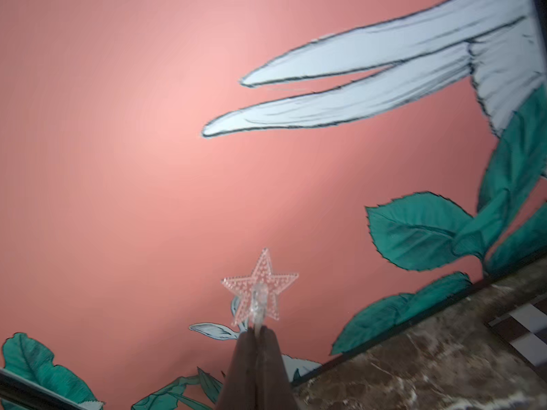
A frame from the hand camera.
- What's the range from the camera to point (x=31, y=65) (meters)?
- About 0.305 m
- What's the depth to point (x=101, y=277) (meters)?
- About 0.444 m
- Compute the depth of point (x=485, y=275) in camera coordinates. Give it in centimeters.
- About 51.0 cm
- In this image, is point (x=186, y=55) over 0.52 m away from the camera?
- No
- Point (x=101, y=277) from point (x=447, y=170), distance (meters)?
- About 0.676 m
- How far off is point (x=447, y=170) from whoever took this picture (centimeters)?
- About 41.4 cm
